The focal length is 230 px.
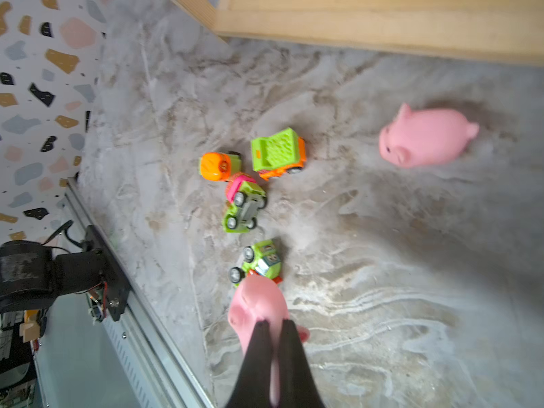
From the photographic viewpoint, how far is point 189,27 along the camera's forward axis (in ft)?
1.009

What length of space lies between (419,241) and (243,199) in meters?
0.133

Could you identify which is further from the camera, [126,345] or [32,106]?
[32,106]

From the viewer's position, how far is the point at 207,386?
260 millimetres

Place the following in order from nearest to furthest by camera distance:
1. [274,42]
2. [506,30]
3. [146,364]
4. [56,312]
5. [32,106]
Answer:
1. [506,30]
2. [274,42]
3. [146,364]
4. [32,106]
5. [56,312]

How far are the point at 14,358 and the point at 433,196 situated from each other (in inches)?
63.52

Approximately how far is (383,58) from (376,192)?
0.091 metres

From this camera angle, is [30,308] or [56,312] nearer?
[30,308]

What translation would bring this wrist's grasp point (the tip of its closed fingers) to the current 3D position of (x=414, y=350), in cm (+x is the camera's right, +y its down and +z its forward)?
(9.0, 3.8, 5.1)

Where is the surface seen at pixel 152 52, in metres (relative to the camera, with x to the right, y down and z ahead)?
(-0.188, -0.223, 0.363)

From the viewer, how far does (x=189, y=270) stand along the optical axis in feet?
0.946

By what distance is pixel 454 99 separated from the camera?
14.0cm

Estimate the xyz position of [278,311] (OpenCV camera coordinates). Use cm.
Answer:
(0.3, 4.1, 9.2)

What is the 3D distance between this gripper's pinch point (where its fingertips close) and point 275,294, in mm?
14

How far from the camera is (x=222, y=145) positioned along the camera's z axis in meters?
0.262

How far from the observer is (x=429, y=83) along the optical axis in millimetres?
147

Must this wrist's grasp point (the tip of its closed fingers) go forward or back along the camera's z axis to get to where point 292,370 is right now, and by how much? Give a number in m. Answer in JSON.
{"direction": "back", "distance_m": 0.028}

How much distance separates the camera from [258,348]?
3.02 inches

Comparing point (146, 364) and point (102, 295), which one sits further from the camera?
point (102, 295)

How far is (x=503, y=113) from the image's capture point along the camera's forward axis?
12.6 cm

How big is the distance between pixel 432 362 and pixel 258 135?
213 mm

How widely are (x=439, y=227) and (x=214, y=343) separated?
24.1cm

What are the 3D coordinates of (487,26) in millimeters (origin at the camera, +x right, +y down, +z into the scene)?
(111, -85, 115)

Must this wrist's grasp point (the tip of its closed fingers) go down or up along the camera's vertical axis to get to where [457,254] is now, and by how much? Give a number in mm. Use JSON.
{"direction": "up", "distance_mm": 21}

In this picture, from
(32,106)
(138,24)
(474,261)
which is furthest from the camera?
(32,106)

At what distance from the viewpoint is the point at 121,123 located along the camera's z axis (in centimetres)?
42.3

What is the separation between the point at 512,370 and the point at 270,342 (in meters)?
0.141
